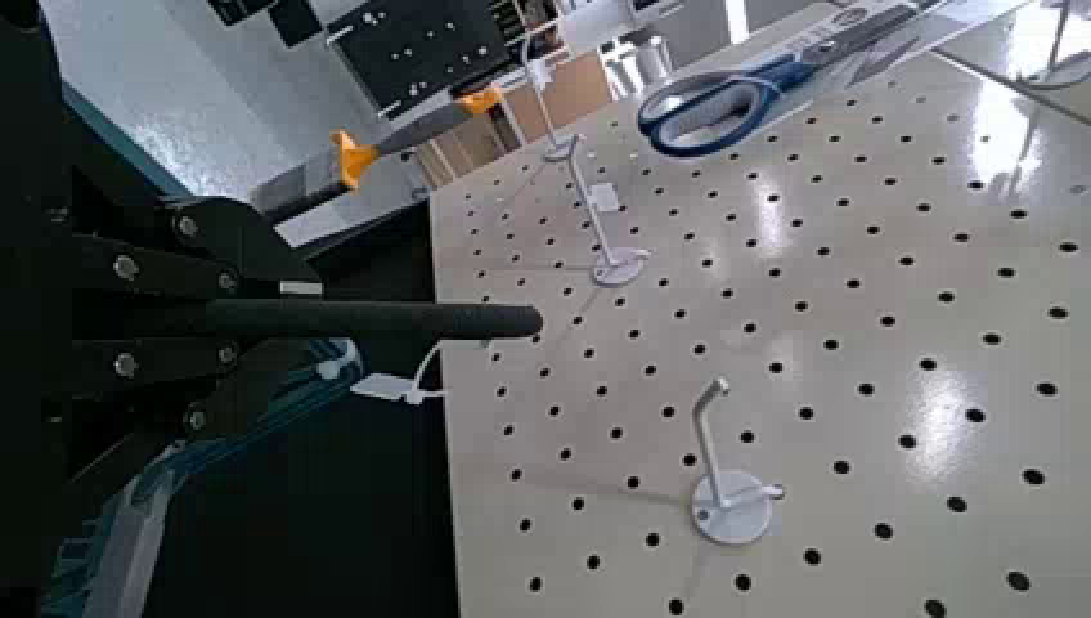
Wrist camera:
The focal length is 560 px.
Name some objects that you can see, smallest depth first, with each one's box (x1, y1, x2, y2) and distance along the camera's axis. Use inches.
- white metal hook: [692, 379, 785, 546], 9.5 in
- blue handled scissors: [638, 0, 942, 157], 11.4 in
- white metal hook: [566, 134, 651, 286], 14.4 in
- white tag: [592, 183, 620, 214], 16.7 in
- white tag: [527, 59, 553, 90], 17.6 in
- orange and black tool: [252, 88, 502, 224], 17.8 in
- black perforated panel: [329, 0, 507, 118], 166.8 in

